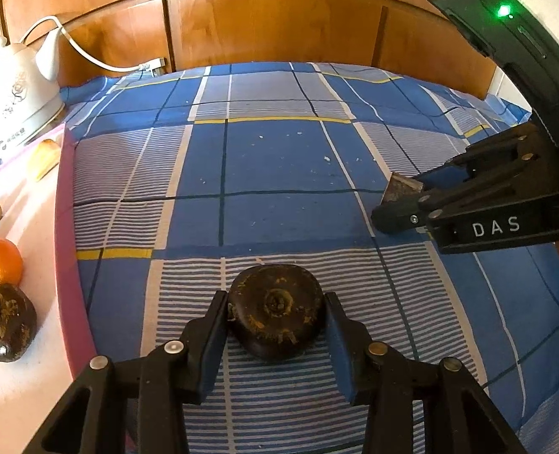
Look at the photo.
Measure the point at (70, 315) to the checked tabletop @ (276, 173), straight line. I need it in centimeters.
~16.6 cm.
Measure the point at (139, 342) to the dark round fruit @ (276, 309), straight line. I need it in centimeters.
~7.2 cm.
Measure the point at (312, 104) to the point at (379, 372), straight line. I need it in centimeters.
~28.5 cm.
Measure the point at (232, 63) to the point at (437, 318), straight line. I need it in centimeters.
~48.3 cm.
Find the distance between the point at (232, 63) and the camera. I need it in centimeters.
~40.0 cm.
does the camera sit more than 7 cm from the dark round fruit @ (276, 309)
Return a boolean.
True
